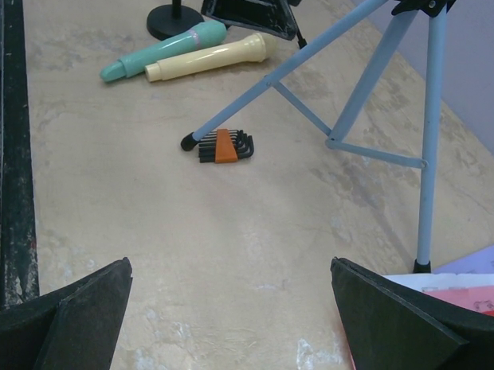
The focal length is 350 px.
After a horizontal flip (left swapped with right), which half of the image would the pink page be in, right or left?
=> left
For 'the gripper does not have the pink page on its ___ side' to be inaccurate in the camera view, which word goes in the blank, right or left?
=> right
